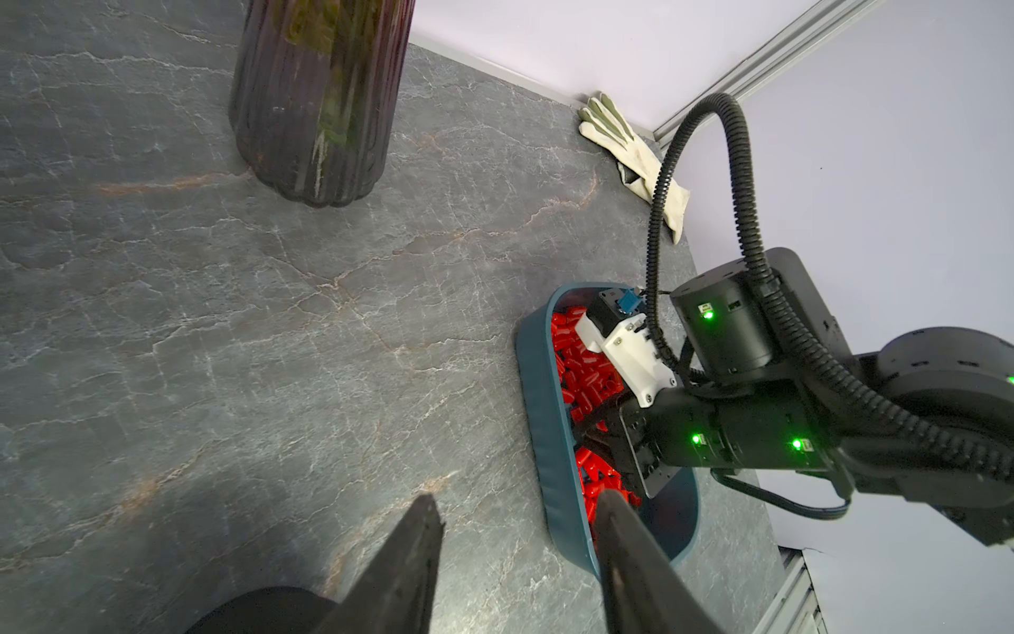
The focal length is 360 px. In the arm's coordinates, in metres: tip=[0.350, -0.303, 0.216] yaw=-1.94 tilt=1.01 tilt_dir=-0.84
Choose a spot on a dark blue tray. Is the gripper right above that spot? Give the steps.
Dark blue tray: at (540, 417)
Where the gripper would land: (344, 486)
Error right in the image ≈ 0.145 m
Error up in the image ≈ 0.049 m
Image right, in the arm's axes = (cos(yaw), sin(yaw)) = (cos(-1.94), sin(-1.94)) = (-0.361, -0.933)
Image up, in the arm's axes = (-sin(yaw), cos(yaw)) = (0.933, -0.361)
Move = error right × image right + error up × image up = 0.145 × (-0.361, -0.933) + 0.049 × (0.933, -0.361) = (-0.007, -0.153) m
Goal = tip + move = (0.350, -0.303) + (-0.007, -0.153) = (0.343, -0.456) m
Length of the move = √((-0.007)² + (-0.153)²) = 0.153 m
Lined up (within 0.02 m)? 0.153 ≥ 0.02, so no
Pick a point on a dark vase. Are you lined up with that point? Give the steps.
Dark vase: at (312, 104)
Where the gripper would land: (344, 486)
Error right in the image ≈ -0.069 m
Error up in the image ≈ 0.201 m
Image right, in the arm's axes = (cos(yaw), sin(yaw)) = (cos(-1.94), sin(-1.94)) = (-0.361, -0.933)
Image up, in the arm's axes = (-sin(yaw), cos(yaw)) = (0.933, -0.361)
Move = error right × image right + error up × image up = -0.069 × (-0.361, -0.933) + 0.201 × (0.933, -0.361) = (0.212, -0.008) m
Goal = tip + move = (0.350, -0.303) + (0.212, -0.008) = (0.562, -0.311) m
Length of the move = √(0.212² + (-0.008)²) = 0.212 m
Lined up (within 0.02 m)? 0.212 ≥ 0.02, so no
